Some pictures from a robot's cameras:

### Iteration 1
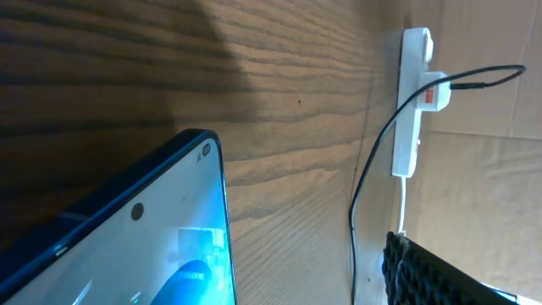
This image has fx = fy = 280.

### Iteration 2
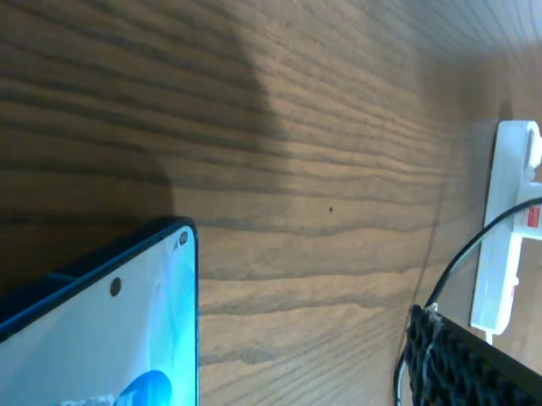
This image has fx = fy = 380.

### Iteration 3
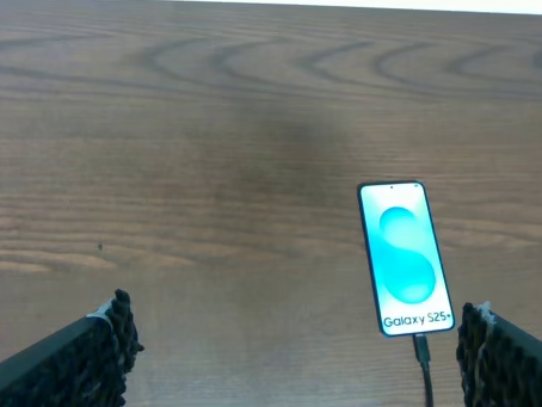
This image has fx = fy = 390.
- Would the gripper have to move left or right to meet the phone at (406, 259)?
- right
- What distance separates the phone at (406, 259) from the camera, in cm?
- 39.6 centimetres
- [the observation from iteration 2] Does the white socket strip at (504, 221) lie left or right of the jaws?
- right
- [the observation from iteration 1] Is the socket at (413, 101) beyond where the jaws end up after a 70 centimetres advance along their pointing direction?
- no
